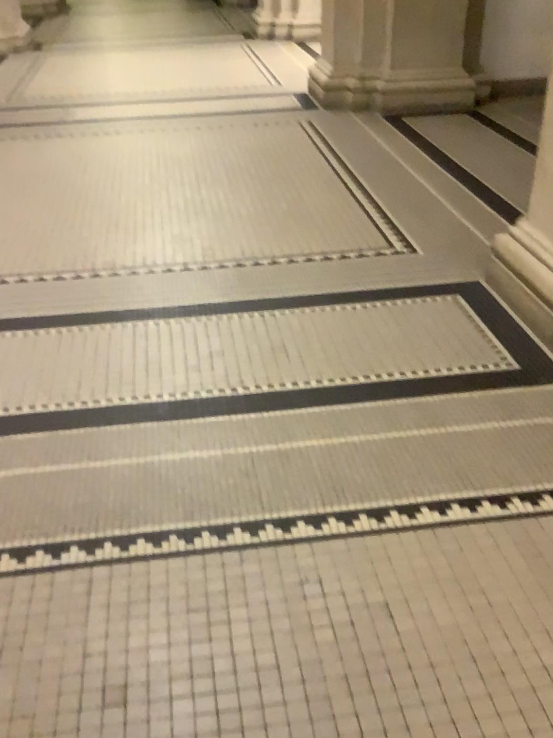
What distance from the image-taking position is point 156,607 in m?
1.70

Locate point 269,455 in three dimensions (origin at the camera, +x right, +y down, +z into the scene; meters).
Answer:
(-0.02, 0.24, 2.19)

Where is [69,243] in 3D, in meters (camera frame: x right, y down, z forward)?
(-0.98, -0.59, 3.72)

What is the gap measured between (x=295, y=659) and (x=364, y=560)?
12.9 inches

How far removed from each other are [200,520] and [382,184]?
2941 mm

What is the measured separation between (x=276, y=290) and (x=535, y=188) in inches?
40.9

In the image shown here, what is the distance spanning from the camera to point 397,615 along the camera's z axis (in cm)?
167

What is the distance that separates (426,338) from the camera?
2.79 metres

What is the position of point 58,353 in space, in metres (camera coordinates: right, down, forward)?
(-0.77, -0.06, 2.76)

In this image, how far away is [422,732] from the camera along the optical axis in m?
1.42

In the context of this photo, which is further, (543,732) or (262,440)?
(262,440)

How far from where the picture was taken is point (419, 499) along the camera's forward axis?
2.01 m

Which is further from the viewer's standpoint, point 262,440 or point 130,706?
point 262,440

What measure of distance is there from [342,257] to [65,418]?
1.58 metres

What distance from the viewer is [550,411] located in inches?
93.0

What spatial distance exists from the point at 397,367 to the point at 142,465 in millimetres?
933

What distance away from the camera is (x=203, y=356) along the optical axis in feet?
8.84

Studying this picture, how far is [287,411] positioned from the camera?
239 centimetres

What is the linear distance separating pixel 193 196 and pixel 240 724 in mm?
3315

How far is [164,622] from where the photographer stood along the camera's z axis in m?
1.67
